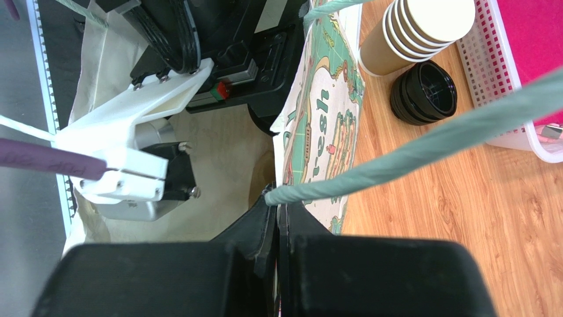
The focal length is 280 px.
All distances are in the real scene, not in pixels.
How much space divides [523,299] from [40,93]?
787 millimetres

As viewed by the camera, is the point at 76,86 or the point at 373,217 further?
the point at 373,217

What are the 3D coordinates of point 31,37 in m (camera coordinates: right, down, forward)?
(-0.304, -0.148, 0.347)

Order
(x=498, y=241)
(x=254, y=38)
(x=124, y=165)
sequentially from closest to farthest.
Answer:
(x=124, y=165) → (x=254, y=38) → (x=498, y=241)

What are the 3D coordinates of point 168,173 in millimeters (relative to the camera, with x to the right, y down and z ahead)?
(-40, 6, 104)

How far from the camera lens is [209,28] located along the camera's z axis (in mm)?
135

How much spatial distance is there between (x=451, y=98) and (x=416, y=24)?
0.506ft

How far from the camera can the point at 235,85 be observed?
13.7 cm

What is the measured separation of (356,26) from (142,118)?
43.5 cm

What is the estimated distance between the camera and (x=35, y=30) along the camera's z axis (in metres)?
0.349

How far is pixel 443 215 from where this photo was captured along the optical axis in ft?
1.504

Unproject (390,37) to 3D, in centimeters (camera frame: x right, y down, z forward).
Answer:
(14.2, -15.1, 35.5)

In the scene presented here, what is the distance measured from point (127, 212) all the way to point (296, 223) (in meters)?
0.070

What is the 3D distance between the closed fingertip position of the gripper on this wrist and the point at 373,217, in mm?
325

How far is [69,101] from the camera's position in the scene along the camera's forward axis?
348 millimetres

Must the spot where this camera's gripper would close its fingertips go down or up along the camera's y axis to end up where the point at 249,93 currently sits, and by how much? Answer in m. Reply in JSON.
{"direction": "up", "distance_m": 0.047}

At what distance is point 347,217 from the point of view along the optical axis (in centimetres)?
42.1

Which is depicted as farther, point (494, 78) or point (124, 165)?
point (494, 78)

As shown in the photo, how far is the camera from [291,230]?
0.085m

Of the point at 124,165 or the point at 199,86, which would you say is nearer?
the point at 124,165

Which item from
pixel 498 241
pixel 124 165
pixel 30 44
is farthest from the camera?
pixel 498 241

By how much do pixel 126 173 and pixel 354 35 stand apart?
17.60 inches

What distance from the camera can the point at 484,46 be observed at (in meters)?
0.428

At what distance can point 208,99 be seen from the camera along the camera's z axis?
141 millimetres

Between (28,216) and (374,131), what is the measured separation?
1.543 feet

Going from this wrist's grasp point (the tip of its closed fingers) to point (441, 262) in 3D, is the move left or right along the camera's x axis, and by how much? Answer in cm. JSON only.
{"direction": "right", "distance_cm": 1.9}

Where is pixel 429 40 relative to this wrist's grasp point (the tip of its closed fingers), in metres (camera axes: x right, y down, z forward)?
(0.176, -0.152, 0.175)
